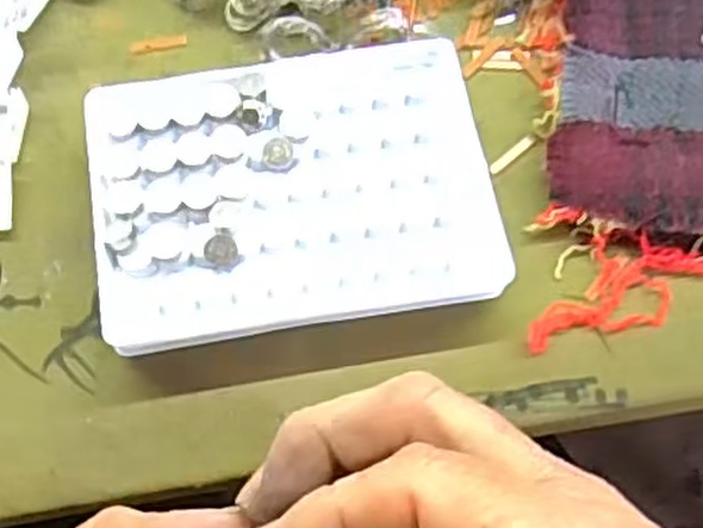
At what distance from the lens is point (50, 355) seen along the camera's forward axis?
0.28 meters

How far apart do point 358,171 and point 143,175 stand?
7.2 centimetres

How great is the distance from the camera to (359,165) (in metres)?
0.30

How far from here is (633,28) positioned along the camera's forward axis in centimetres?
32.3

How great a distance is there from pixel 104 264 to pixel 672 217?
0.615 ft

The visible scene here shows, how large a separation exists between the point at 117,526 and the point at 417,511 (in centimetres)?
8.5

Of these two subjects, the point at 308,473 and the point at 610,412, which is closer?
the point at 308,473

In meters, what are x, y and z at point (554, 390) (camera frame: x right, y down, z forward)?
(0.065, 0.041, 0.286)

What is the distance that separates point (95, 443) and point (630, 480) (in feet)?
2.81

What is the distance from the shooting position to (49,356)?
0.28 meters

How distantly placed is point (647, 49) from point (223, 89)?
15.2cm

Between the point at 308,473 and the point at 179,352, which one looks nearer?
the point at 308,473

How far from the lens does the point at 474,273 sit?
28.2cm

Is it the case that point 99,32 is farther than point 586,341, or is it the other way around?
point 99,32

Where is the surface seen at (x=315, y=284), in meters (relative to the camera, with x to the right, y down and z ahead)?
(-0.012, 0.007, 0.280)

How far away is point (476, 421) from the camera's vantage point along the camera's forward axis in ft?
0.64

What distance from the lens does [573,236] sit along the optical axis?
30.7 centimetres

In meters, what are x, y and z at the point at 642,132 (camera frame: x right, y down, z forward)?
(0.100, -0.045, 0.307)

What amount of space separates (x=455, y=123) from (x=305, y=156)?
0.173 ft

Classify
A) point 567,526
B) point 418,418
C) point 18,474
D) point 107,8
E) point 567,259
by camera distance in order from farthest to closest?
point 107,8, point 567,259, point 18,474, point 418,418, point 567,526

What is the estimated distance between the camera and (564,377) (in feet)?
0.94

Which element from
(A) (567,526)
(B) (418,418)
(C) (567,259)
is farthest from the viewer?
(C) (567,259)

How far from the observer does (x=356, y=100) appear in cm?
30.6
